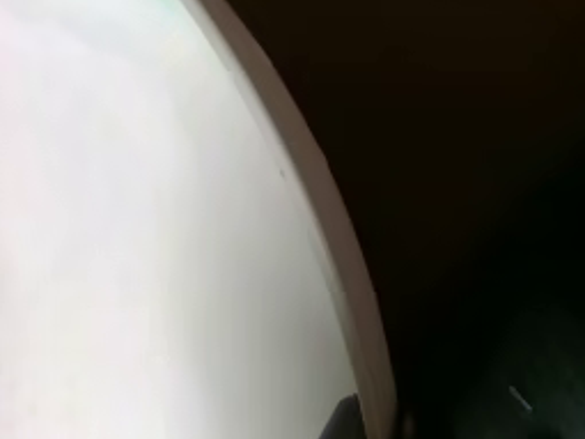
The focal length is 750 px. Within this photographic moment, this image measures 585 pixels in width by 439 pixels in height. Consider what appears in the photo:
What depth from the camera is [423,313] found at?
0.601ft

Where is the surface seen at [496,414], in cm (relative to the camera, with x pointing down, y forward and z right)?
(4.6, 17.4, 4.9)

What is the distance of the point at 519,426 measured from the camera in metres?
0.172

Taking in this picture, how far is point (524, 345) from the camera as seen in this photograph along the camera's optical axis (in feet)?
0.567

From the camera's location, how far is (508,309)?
175mm

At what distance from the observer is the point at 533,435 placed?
17.0 cm

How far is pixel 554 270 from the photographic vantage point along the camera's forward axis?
0.561 ft

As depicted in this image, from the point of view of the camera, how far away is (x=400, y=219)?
0.189 metres

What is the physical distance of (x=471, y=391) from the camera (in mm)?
177

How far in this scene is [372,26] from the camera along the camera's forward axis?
0.652ft

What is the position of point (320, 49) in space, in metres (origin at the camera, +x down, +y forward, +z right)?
(-0.047, 0.205, 0.008)

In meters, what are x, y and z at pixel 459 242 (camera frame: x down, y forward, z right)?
(0.006, 0.181, 0.042)
